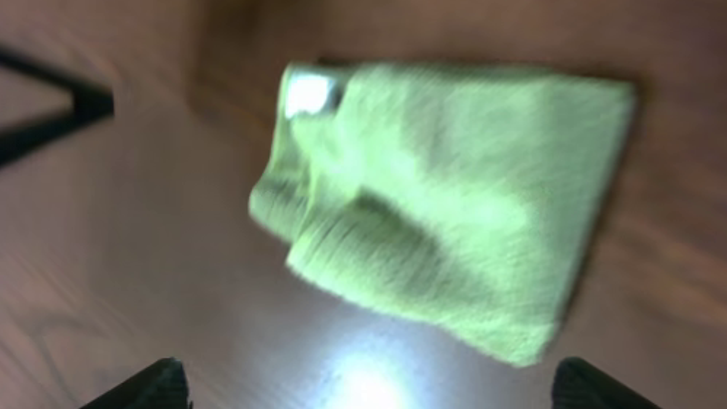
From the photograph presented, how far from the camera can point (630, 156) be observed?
0.723 ft

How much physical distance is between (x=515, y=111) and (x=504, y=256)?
0.064 meters

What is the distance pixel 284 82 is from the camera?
26.7 cm

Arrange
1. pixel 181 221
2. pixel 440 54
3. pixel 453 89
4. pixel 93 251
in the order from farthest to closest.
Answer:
pixel 93 251, pixel 181 221, pixel 440 54, pixel 453 89

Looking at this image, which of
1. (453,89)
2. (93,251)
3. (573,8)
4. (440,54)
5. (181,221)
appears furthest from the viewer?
(93,251)

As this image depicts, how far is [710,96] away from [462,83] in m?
0.110

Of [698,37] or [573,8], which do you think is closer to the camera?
[698,37]

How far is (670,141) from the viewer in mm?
215

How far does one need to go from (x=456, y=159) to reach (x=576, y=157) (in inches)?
1.98

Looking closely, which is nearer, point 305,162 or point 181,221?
point 305,162

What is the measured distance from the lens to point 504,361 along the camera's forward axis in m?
0.237

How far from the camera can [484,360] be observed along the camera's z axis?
24.2 centimetres

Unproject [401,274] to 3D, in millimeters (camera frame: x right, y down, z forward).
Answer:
(18, 33, 222)

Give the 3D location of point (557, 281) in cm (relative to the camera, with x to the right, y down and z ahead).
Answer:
(8.7, 3.5, 21.0)

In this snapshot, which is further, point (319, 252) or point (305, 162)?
point (305, 162)

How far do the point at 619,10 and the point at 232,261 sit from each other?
257 mm

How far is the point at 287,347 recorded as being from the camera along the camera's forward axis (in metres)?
0.288

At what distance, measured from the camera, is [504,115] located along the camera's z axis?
20.6 centimetres

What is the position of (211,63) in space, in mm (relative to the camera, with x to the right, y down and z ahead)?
(-102, -95, 321)

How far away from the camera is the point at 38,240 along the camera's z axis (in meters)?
0.386

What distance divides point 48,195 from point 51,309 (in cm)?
9.2

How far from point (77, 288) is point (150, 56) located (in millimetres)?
188

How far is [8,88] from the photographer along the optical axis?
410 mm
